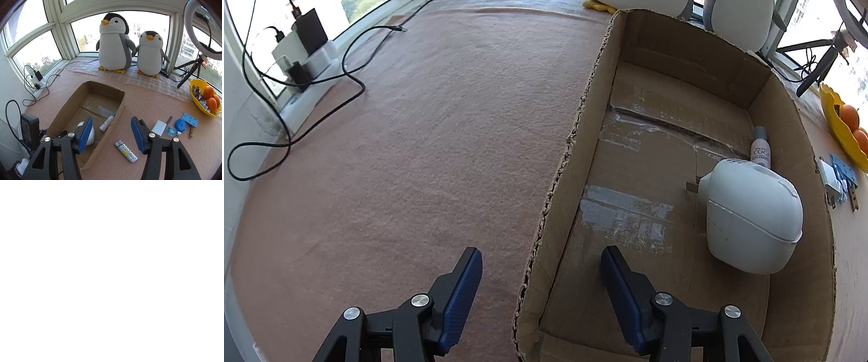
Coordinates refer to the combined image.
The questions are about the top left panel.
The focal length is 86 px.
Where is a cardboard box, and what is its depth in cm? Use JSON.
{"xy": [118, 110], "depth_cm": 22.4}
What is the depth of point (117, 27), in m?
0.271
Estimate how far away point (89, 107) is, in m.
0.311
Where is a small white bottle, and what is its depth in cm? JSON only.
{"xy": [106, 123], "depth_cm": 24.7}
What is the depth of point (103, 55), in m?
0.387
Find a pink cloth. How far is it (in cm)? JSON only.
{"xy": [146, 99], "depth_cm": 30.8}
